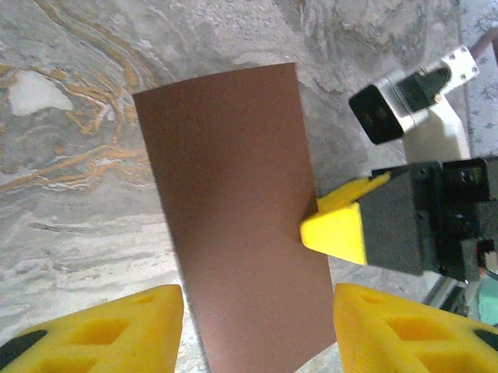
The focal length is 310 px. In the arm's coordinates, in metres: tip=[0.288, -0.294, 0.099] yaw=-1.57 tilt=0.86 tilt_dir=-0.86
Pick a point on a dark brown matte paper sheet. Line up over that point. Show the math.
Dark brown matte paper sheet: at (226, 137)
Going straight down, the gripper lands at: (150, 264)
Error right in the picture ≈ 0.030 m
Error up in the picture ≈ 0.065 m
Picture right, in the arm's axes = (cos(yaw), sin(yaw)) = (cos(-1.57), sin(-1.57)) = (0.001, -1.000)
Picture up, in the arm's axes = (-sin(yaw), cos(yaw)) = (1.000, 0.001)
Move = error right × picture right + error up × picture up = 0.030 × (0.001, -1.000) + 0.065 × (1.000, 0.001) = (0.065, -0.030) m
Target = tip + move = (0.288, -0.294) + (0.065, -0.030) = (0.353, -0.324) m
Length of the move = √(0.065² + (-0.030)²) = 0.072 m
Already lined up (within 0.02 m)? 0.072 ≥ 0.02, so no
